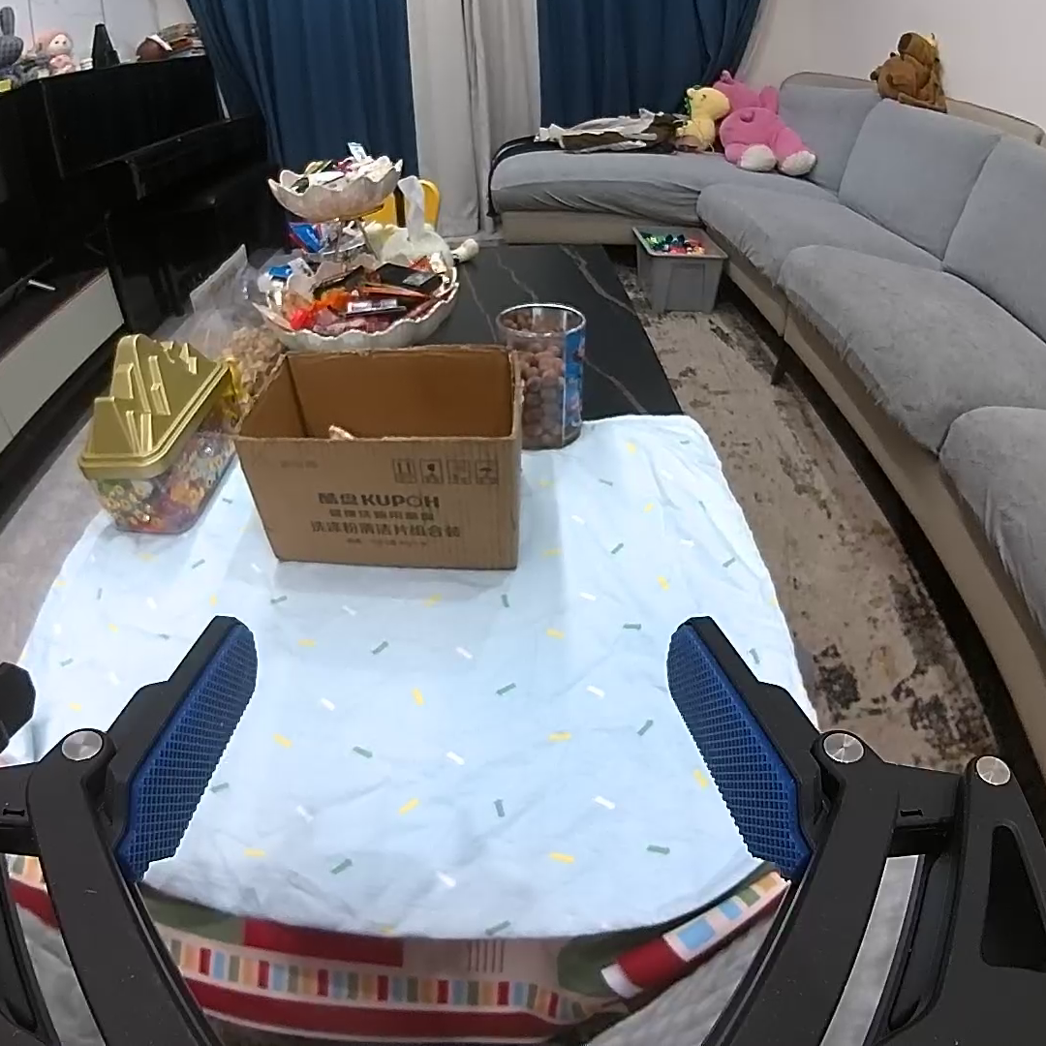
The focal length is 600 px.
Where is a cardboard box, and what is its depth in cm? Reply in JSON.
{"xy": [423, 479], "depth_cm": 47.2}
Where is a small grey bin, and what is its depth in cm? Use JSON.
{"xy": [676, 283], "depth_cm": 180.5}
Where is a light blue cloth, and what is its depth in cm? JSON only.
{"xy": [455, 751], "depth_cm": 39.6}
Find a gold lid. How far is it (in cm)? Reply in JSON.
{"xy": [165, 387], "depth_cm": 59.2}
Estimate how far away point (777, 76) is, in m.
2.260
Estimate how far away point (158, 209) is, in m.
1.898
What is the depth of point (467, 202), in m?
2.677
